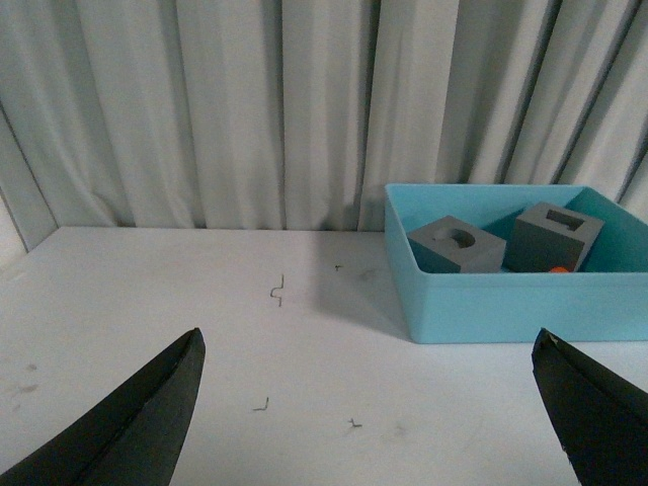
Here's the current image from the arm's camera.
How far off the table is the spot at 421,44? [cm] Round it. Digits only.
29
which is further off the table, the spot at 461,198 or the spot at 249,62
spot at 249,62
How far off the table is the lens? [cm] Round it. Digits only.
34
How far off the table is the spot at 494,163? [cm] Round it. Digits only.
12
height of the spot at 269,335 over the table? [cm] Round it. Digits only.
0
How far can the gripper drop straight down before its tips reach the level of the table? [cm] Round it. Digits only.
27
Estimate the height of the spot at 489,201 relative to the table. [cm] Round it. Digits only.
7
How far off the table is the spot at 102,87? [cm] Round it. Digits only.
23
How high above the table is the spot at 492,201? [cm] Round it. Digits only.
7
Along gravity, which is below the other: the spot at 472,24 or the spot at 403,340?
spot at 403,340
